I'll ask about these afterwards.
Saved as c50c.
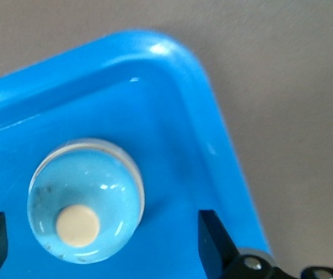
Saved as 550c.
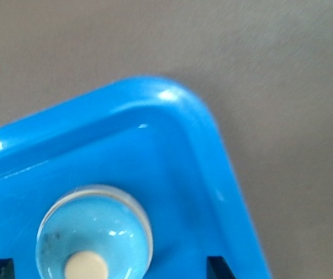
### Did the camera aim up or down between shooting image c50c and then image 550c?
up

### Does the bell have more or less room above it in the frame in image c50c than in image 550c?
less

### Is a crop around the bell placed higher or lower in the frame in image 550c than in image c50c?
lower

